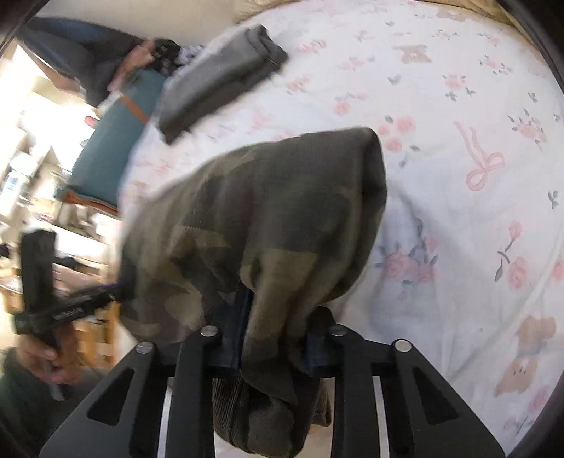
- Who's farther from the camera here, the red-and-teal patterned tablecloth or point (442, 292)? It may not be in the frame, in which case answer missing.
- missing
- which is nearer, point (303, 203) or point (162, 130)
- point (303, 203)
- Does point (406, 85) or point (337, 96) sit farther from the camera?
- point (337, 96)
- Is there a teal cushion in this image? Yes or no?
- yes
